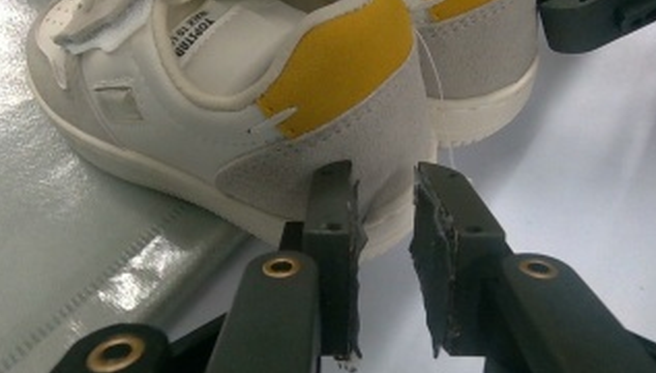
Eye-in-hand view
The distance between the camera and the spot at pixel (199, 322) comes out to 141 mm.
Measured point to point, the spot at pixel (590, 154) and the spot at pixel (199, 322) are 163 mm apart.
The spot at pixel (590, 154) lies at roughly 179 mm from the camera.
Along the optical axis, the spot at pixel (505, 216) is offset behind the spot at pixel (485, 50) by 28 mm.
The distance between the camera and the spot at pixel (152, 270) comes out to 147 mm.
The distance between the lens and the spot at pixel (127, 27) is 101 mm.
